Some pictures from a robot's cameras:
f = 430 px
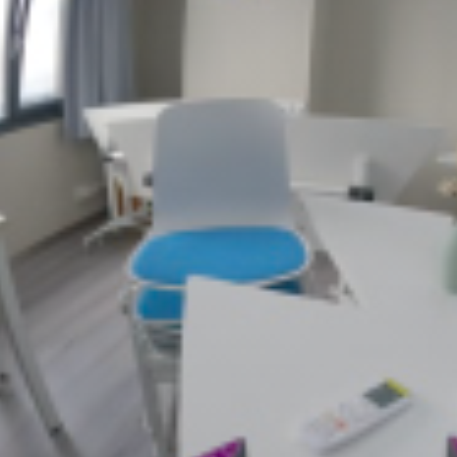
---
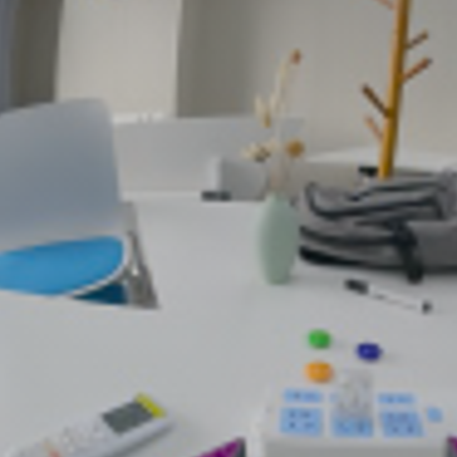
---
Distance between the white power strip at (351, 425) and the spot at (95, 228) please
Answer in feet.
The distance separating the white power strip at (351, 425) and the spot at (95, 228) is roughly 3.2 feet.

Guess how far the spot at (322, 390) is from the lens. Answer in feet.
The distance from the camera to the spot at (322, 390) is 1.3 feet.

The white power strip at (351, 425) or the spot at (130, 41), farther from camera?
Comparing the spot at (130, 41) and the white power strip at (351, 425), the more distant object is the spot at (130, 41).

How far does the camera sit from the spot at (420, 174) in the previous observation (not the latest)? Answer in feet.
Along the camera's viewing axis, the spot at (420, 174) in the previous observation (not the latest) is 9.1 feet out.

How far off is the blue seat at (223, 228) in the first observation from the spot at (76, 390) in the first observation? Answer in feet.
The estimated distance from the blue seat at (223, 228) in the first observation to the spot at (76, 390) in the first observation is 3.4 feet.

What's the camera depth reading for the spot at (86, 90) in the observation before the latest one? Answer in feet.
The estimated depth of the spot at (86, 90) in the observation before the latest one from the camera is 9.6 feet.

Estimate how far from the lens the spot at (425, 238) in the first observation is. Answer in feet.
The range from the camera to the spot at (425, 238) in the first observation is 3.5 feet.

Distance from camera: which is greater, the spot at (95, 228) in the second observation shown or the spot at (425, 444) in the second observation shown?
Out of the spot at (95, 228) in the second observation shown and the spot at (425, 444) in the second observation shown, the one further from the camera is the spot at (95, 228) in the second observation shown.

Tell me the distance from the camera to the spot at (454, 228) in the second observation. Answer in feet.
Seen from the camera, the spot at (454, 228) in the second observation lies at a depth of 2.2 feet.

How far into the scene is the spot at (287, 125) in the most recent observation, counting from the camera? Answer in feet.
Along the camera's viewing axis, the spot at (287, 125) in the most recent observation is 5.4 feet out.

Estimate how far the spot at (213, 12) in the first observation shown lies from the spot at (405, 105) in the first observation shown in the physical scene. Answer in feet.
The direct distance between the spot at (405, 105) in the first observation shown and the spot at (213, 12) in the first observation shown works out to 4.9 feet.

